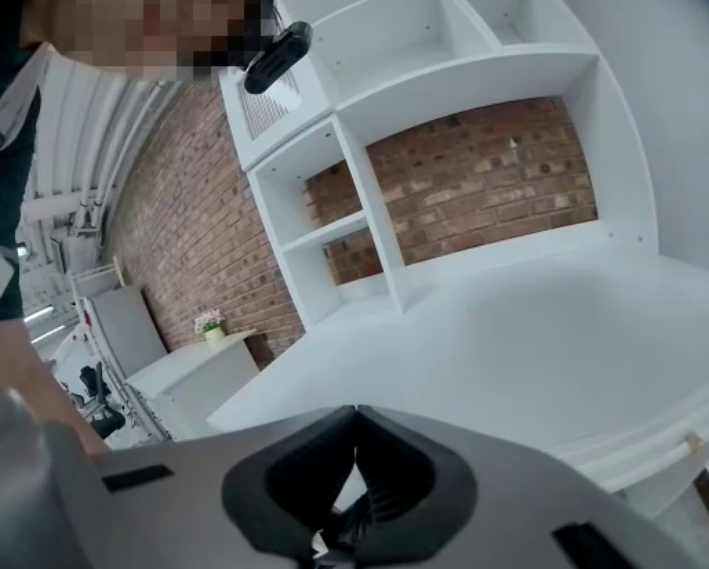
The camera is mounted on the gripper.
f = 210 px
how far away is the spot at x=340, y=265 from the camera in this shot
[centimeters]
~81 cm.
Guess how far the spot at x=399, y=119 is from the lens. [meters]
~0.49 m.
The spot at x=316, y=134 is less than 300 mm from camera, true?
Nope.
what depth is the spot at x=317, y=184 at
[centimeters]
~76 cm.
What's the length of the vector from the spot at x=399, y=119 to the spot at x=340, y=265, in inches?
~21 in.
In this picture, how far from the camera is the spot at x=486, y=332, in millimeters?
~282 mm.
